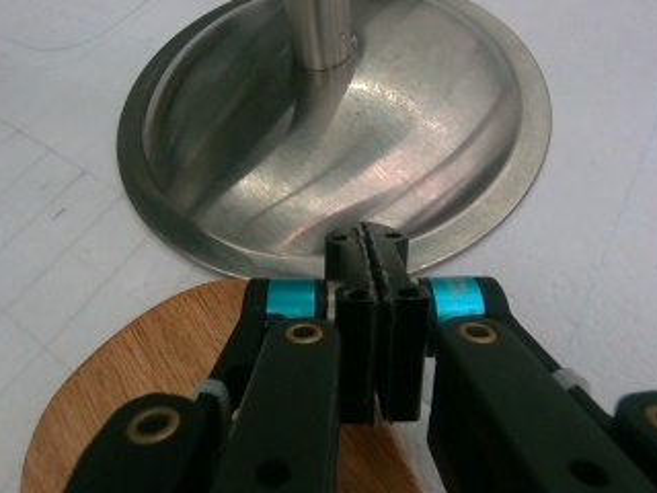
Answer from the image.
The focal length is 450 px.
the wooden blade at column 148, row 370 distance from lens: 105 millimeters
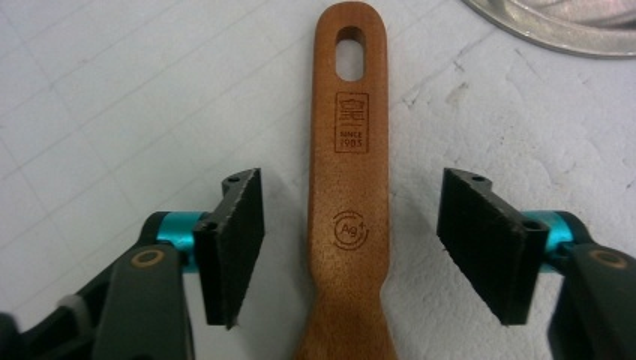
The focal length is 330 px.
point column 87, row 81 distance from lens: 114 millimeters
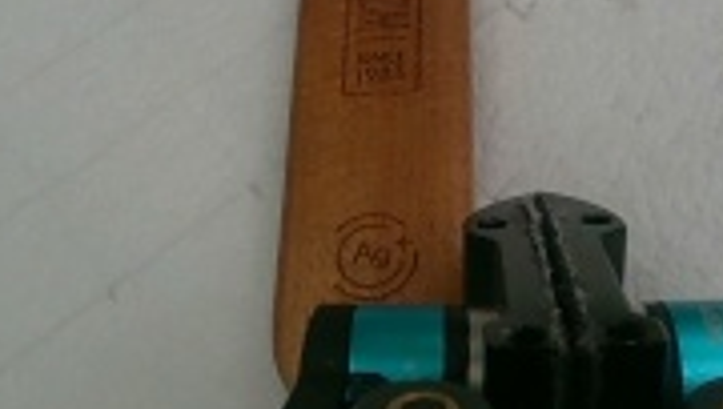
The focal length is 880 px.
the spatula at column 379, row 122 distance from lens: 116 millimeters
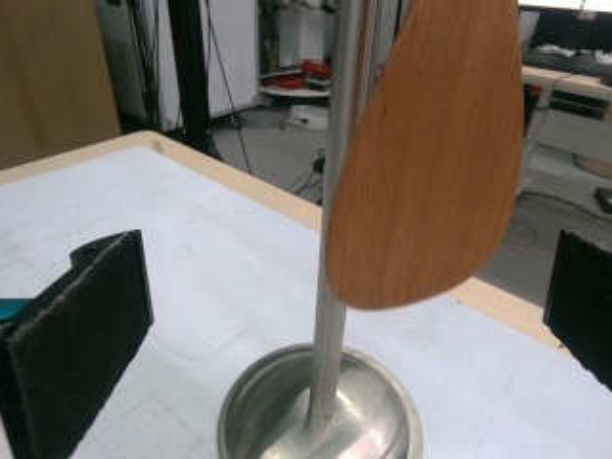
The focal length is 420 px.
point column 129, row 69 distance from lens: 2224 millimeters
